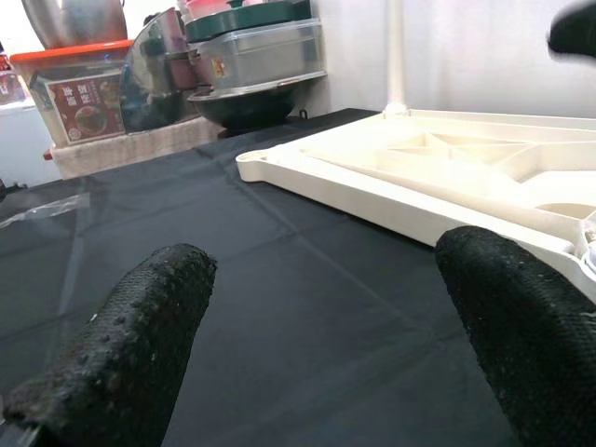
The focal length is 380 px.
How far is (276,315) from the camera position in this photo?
10.82 inches

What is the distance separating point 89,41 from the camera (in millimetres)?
1138

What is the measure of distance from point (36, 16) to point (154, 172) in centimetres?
82.0

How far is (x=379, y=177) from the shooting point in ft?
1.33

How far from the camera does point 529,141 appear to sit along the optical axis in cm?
52.0

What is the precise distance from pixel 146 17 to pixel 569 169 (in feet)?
4.46

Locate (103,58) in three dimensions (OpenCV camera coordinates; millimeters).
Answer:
(-600, -472, 1128)

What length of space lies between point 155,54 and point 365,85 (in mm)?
720

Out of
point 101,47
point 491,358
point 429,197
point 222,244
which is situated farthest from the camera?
point 101,47

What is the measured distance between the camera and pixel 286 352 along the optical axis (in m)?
0.24

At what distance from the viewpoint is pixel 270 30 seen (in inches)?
37.37

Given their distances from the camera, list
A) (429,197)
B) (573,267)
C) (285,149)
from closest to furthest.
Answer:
(573,267) → (429,197) → (285,149)

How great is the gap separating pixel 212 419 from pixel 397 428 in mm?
96

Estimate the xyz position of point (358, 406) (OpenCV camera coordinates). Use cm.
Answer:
(2.9, 10.0, 19.5)

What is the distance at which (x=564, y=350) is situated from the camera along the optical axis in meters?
0.06

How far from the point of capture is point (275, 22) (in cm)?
96.6

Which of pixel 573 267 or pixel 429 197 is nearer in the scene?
pixel 573 267

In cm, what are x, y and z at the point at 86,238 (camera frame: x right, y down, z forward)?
(-26.4, 2.9, 45.5)

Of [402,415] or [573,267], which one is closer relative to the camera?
[402,415]

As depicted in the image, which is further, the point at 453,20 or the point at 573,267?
the point at 453,20

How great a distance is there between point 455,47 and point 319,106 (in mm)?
503

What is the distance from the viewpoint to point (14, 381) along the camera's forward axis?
9.70 inches
